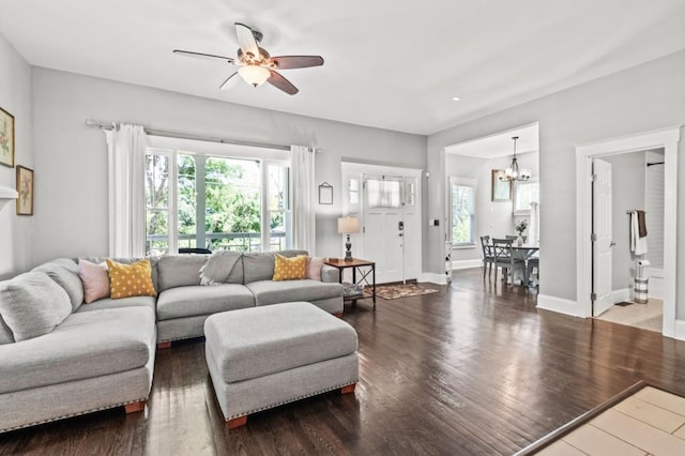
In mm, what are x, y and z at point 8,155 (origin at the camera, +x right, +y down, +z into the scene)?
(-3158, -682, 3086)

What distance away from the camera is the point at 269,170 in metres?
5.14

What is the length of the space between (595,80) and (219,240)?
534 cm

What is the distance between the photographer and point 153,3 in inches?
102

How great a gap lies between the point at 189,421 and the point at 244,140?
3.79 metres

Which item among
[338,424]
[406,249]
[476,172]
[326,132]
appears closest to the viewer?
[338,424]

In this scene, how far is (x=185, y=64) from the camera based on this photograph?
3.60 meters

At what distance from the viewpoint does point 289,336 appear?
2160mm

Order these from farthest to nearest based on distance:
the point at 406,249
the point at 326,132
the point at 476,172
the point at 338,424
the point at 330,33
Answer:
the point at 476,172
the point at 406,249
the point at 326,132
the point at 330,33
the point at 338,424

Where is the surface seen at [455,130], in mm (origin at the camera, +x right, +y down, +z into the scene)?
(2083, -1807, 6031)

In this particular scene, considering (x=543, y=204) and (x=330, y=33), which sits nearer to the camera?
(x=330, y=33)

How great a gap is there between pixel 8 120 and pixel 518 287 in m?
7.38

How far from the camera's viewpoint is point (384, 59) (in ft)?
11.4

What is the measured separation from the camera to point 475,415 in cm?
208

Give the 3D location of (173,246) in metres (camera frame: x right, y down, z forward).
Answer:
(-2.30, 0.26, 4.45)

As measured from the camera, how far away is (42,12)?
2.72 meters

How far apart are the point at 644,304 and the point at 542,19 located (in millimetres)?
4404

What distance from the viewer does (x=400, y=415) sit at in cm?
209

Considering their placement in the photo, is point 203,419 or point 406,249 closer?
point 203,419

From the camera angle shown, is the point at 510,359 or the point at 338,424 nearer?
the point at 338,424

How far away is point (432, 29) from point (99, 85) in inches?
153

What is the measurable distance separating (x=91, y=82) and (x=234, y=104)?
168 centimetres

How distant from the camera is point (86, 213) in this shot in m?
3.92
